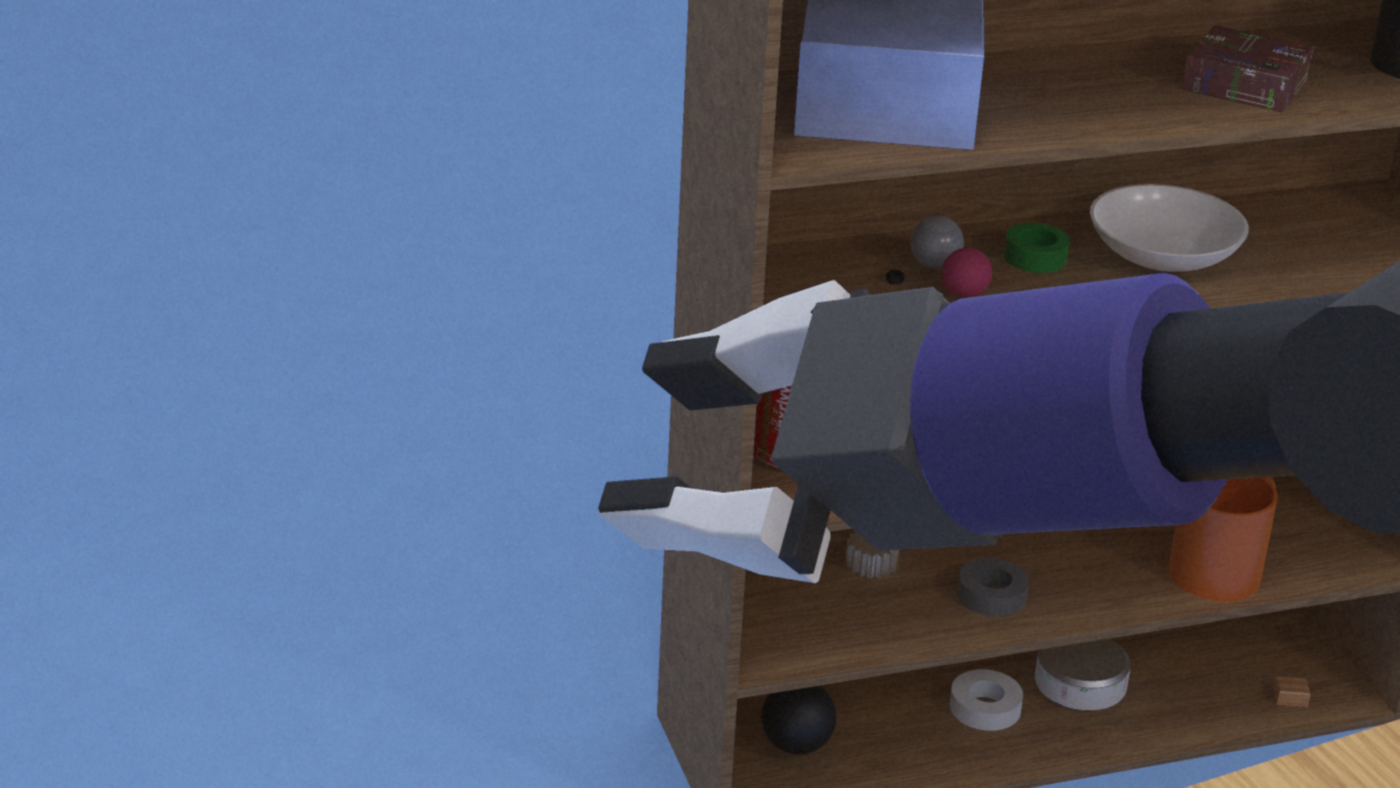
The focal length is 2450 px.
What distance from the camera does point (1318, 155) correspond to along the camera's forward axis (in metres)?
2.128

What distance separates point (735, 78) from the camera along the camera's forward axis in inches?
70.06

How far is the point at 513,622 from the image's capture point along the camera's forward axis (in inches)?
92.08

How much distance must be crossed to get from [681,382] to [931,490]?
0.121m

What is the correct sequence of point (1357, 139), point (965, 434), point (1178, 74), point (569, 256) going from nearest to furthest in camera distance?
point (965, 434) → point (1178, 74) → point (1357, 139) → point (569, 256)

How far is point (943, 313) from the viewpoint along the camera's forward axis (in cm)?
66.4

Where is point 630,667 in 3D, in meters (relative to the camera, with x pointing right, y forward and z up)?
(-0.065, 2.287, -0.256)

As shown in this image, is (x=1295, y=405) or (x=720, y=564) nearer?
(x=1295, y=405)

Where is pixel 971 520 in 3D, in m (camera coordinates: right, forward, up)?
(0.073, 0.660, -0.034)

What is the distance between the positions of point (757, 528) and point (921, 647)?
1.395m

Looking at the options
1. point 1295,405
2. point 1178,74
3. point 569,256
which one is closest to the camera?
point 1295,405

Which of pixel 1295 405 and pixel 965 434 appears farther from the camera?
pixel 965 434

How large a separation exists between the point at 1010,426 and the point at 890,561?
1514 millimetres

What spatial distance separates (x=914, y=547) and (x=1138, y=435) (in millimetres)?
105

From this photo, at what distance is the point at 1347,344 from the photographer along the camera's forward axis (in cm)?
57.0

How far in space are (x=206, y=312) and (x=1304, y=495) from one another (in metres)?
1.267

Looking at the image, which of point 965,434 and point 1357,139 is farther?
point 1357,139

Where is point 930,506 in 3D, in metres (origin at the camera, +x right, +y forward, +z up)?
(0.064, 0.675, -0.031)

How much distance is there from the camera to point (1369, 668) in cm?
229.5

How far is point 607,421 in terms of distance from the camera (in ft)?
8.714

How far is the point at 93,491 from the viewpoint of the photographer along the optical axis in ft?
8.193

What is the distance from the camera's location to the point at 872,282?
6.421 ft

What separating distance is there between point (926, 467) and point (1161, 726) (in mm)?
1643
